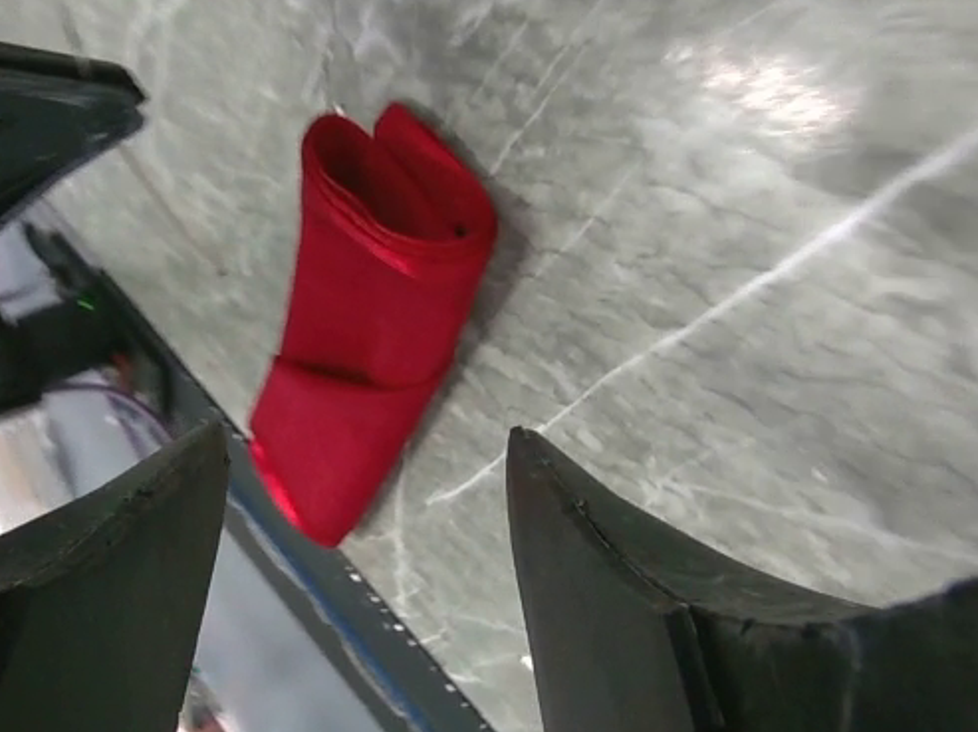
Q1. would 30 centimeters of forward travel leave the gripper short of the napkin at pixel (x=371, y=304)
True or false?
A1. False.

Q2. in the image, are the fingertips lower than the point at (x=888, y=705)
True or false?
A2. False.

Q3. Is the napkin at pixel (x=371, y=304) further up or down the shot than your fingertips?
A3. Up.

